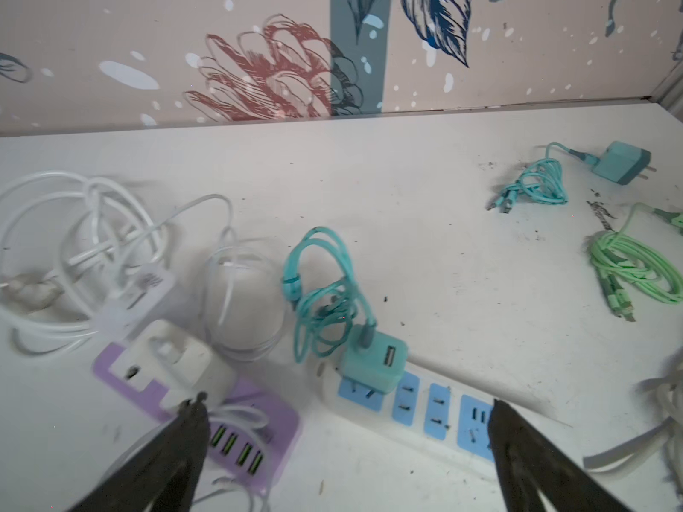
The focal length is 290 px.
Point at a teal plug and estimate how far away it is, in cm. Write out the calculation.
Position in the image: (372, 363)
Endpoints: (347, 346), (404, 372)
Span in pixels = √((404 - 347)² + (372 - 346)²) = 63 px
Physical span ≈ 3.9 cm
Distance from the camera = focal length · physical span / span in pixels = 290 · 3.9 / 63 = 18.0 cm
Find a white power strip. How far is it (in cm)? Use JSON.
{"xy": [429, 399], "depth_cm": 21.6}
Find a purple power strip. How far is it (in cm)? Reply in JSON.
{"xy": [258, 470], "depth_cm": 18.7}
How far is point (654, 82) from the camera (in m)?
0.550
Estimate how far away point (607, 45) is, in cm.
48.2
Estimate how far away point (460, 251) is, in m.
0.327
